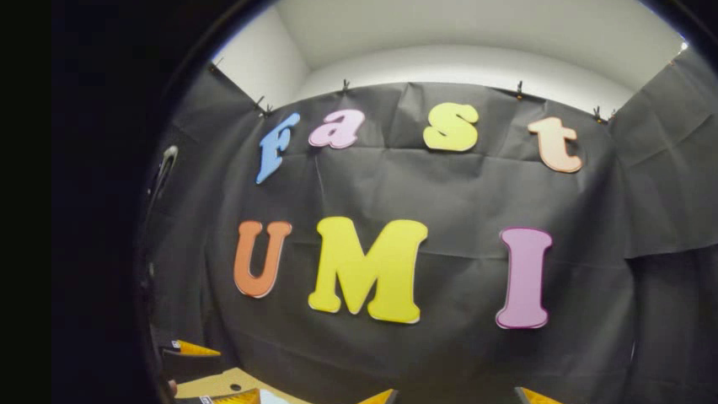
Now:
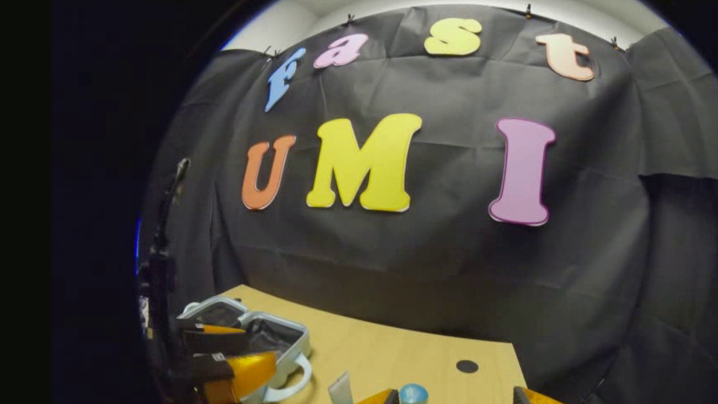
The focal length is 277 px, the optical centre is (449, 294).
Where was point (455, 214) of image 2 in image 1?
[466, 326]
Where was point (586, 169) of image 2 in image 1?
[579, 265]
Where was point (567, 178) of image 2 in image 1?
[563, 277]
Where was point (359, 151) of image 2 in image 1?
[364, 257]
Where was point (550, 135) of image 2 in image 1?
[548, 240]
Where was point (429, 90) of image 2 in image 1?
[431, 193]
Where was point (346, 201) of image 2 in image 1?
[353, 309]
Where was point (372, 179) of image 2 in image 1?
[379, 289]
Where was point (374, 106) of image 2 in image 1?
[377, 207]
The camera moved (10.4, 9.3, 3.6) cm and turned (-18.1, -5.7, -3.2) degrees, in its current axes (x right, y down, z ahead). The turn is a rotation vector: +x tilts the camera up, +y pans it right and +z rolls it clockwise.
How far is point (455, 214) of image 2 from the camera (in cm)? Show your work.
Same point in image 1: (466, 326)
Lens distortion: too large to triangulate
Depth ≈ 71.9 cm
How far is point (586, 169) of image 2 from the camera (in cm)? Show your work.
Same point in image 1: (579, 265)
Lens distortion: too large to triangulate
Depth ≈ 68.1 cm
